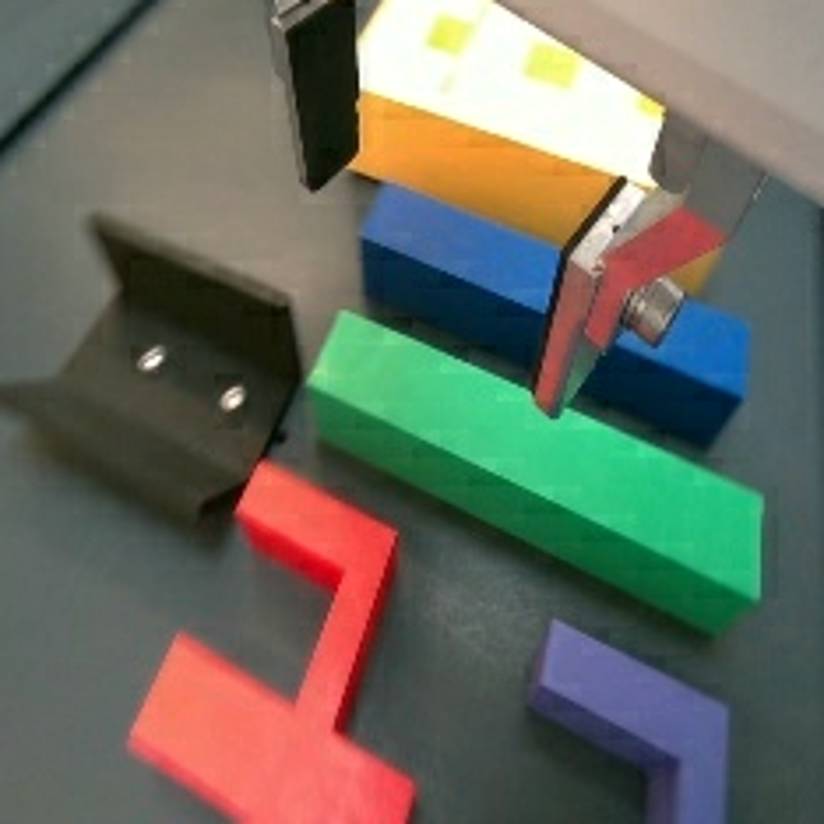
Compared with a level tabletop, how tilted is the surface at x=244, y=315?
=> 88 deg
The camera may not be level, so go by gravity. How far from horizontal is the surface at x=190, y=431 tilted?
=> 1 deg
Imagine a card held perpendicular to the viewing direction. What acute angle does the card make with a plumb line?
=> 59 deg
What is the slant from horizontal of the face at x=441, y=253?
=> 1 deg
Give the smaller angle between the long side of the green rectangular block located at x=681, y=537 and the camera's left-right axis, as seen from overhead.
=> 22 deg
